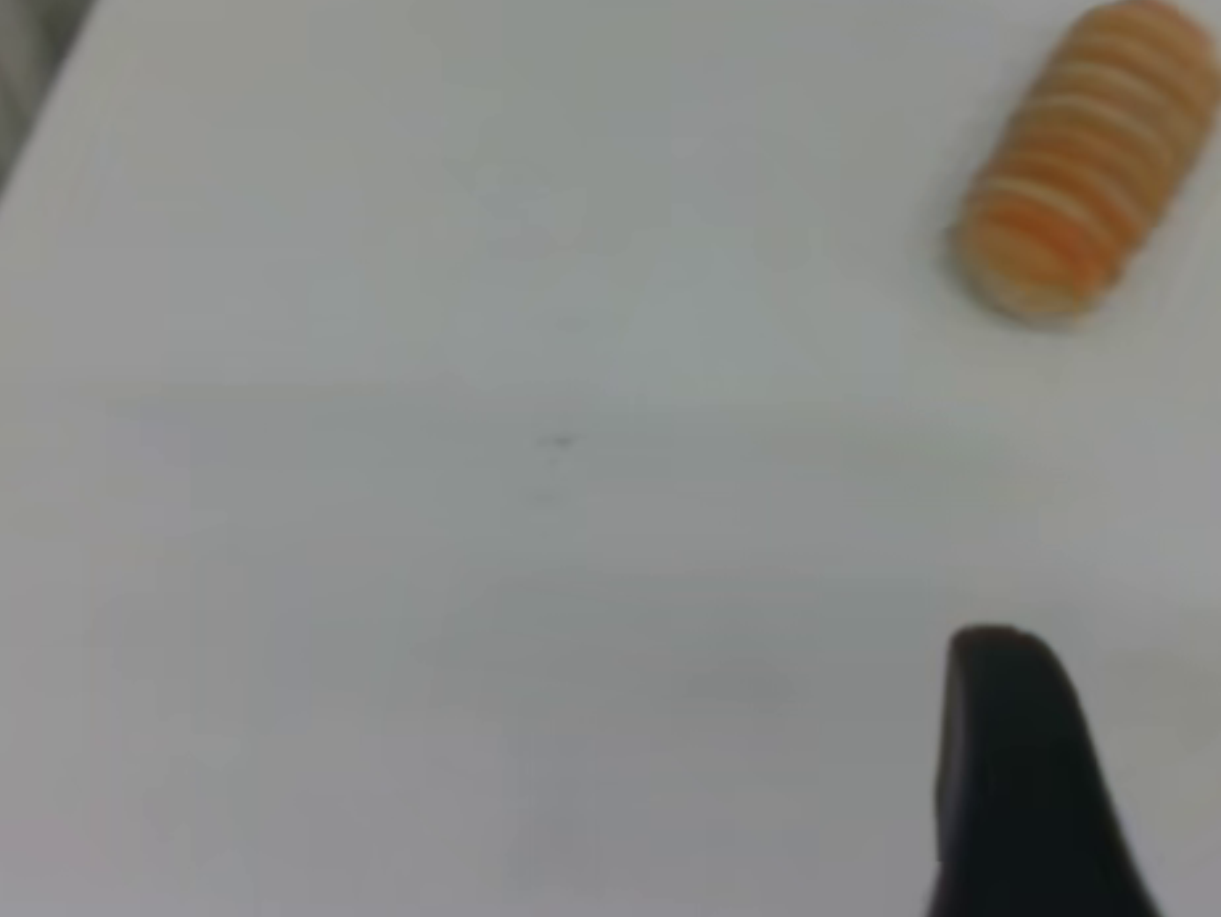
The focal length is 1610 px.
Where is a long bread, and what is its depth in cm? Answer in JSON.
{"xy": [1092, 157], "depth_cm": 56.0}
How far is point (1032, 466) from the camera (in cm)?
53.5
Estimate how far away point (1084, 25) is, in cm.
61.0
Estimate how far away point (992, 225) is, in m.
0.550
